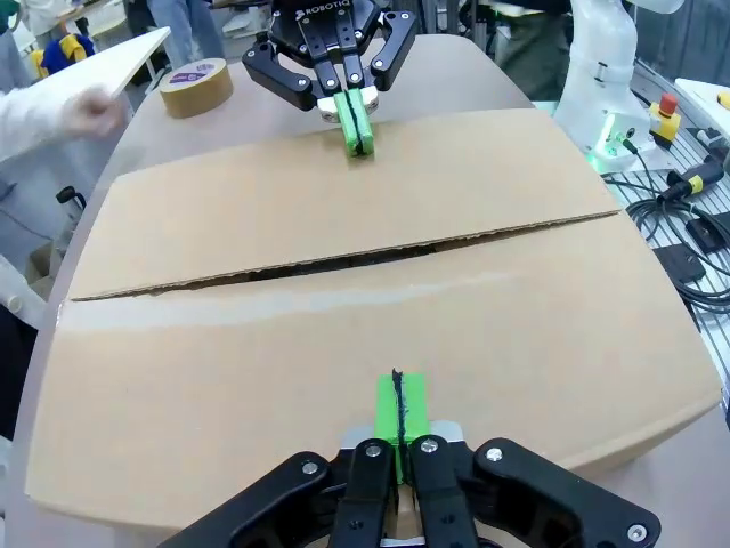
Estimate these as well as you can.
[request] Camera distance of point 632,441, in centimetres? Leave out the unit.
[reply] 12.8
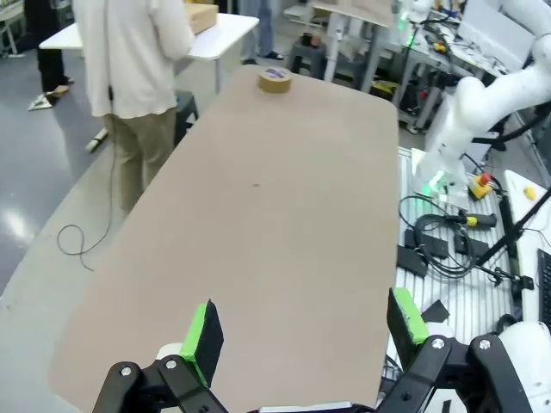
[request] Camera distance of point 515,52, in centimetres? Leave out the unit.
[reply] 147.3
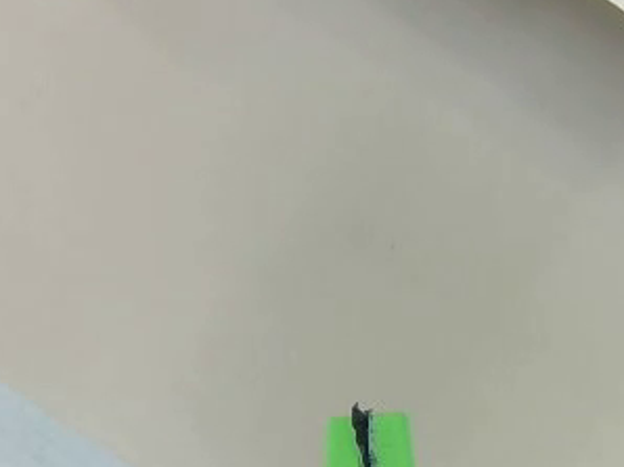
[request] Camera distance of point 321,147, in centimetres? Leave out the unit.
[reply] 37.3
